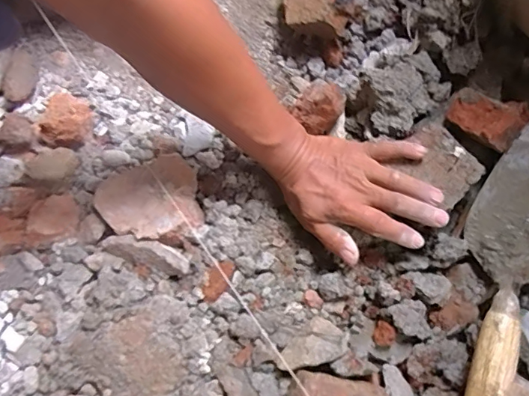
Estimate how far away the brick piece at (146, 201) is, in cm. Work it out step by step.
Opposite edges: (92, 203), (197, 203)
Actual size ≈ 10.3 cm
Apparent size = 197 - 92 = 105 px
Focal length ≈ 470 px
Distance from the camera = focal length × actual size / apparent size = 470 × 10.3 / 105 = 46.1 cm
